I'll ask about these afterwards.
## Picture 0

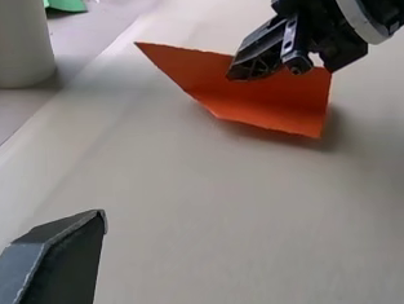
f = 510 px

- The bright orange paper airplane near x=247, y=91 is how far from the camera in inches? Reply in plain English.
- The bright orange paper airplane near x=247, y=91 sits 15.3 in from the camera.
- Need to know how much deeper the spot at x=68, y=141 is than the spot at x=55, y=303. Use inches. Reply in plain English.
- The extra depth of the spot at x=68, y=141 over the spot at x=55, y=303 is 11.5 in.
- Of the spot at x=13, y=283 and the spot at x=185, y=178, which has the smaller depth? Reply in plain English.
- From the camera's viewpoint, the closer of the spot at x=13, y=283 and the spot at x=185, y=178 is the spot at x=13, y=283.
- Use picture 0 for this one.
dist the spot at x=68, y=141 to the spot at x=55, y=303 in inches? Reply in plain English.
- Taking depth into account, the spot at x=68, y=141 and the spot at x=55, y=303 are 11.9 in apart.
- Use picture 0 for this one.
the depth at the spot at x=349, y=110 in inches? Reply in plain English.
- The spot at x=349, y=110 has a depth from the camera of 15.7 in.
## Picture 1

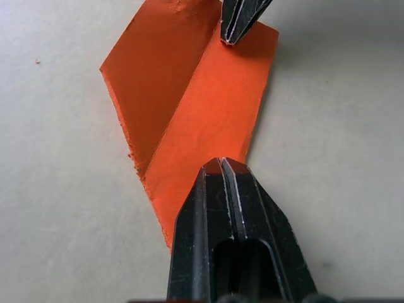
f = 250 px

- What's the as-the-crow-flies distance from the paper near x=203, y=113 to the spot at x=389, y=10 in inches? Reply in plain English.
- From the paper near x=203, y=113 to the spot at x=389, y=10 it is 6.3 in.
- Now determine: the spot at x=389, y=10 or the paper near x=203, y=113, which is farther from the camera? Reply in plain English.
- Of the two, the spot at x=389, y=10 and the paper near x=203, y=113, the farther is the spot at x=389, y=10.
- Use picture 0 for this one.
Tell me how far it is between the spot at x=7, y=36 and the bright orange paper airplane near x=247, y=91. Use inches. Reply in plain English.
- The distance separating the spot at x=7, y=36 and the bright orange paper airplane near x=247, y=91 is roughly 6.9 in.
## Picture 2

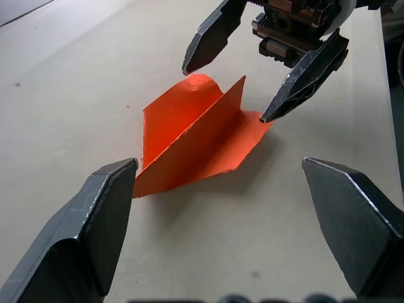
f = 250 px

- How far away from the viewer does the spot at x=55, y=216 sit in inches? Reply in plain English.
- The range from the camera to the spot at x=55, y=216 is 2.5 in.
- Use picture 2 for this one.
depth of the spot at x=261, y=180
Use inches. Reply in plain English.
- Measured from the camera, the spot at x=261, y=180 is 7.7 in away.
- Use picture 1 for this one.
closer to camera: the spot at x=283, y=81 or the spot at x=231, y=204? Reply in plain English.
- Of the spot at x=283, y=81 and the spot at x=231, y=204, the lower depth value goes to the spot at x=231, y=204.
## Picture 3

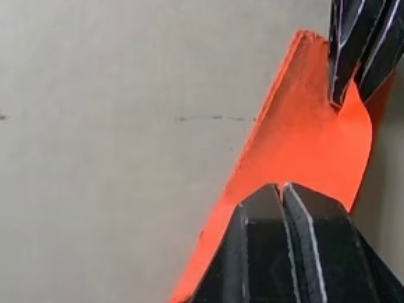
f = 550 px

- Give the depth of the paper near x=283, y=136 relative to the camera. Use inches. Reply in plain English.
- The photo places the paper near x=283, y=136 at a depth of 6.5 in.
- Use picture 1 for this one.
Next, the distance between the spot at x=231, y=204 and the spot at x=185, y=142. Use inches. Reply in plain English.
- The distance of the spot at x=231, y=204 from the spot at x=185, y=142 is about 1.8 in.
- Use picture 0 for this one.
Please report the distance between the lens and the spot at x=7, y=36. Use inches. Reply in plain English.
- The spot at x=7, y=36 is at a depth of 14.9 in.
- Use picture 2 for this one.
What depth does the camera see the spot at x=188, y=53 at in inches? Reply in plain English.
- From where the picture was taken, the spot at x=188, y=53 is about 7.0 in away.
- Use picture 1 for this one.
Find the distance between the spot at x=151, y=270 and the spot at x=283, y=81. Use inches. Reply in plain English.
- The distance separating the spot at x=151, y=270 and the spot at x=283, y=81 is roughly 4.3 in.
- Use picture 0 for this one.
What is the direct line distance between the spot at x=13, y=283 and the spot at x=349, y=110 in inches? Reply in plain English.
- The distance from the spot at x=13, y=283 to the spot at x=349, y=110 is 14.3 in.
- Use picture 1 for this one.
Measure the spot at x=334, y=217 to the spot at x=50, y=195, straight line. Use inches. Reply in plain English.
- The vector from the spot at x=334, y=217 to the spot at x=50, y=195 has a length of 4.4 in.
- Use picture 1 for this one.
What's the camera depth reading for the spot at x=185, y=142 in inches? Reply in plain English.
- Looking through the camera, the spot at x=185, y=142 is about 4.2 in away.
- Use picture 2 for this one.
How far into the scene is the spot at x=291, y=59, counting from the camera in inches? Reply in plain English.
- The spot at x=291, y=59 lies at roughly 7.1 in from the camera.
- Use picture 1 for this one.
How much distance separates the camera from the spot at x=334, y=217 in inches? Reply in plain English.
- In camera coordinates, the spot at x=334, y=217 has a depth of 3.9 in.
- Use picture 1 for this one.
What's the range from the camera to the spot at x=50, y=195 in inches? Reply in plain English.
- From where the picture was taken, the spot at x=50, y=195 is about 3.6 in away.
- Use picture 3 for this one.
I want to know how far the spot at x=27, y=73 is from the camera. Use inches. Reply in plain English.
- Seen from the camera, the spot at x=27, y=73 lies at a depth of 6.9 in.
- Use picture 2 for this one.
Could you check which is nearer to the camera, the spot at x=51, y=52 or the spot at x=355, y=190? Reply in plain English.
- Depth-wise, of the spot at x=51, y=52 and the spot at x=355, y=190, the nearer is the spot at x=355, y=190.
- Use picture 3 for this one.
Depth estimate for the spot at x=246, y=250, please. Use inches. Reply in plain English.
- The range from the camera to the spot at x=246, y=250 is 2.7 in.
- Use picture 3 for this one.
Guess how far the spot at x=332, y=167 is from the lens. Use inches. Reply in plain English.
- Along the camera's viewing axis, the spot at x=332, y=167 is 6.2 in out.
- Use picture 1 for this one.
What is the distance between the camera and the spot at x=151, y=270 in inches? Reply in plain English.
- From where the picture was taken, the spot at x=151, y=270 is about 3.3 in away.
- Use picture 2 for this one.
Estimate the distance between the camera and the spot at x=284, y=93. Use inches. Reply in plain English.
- Seen from the camera, the spot at x=284, y=93 lies at a depth of 5.6 in.
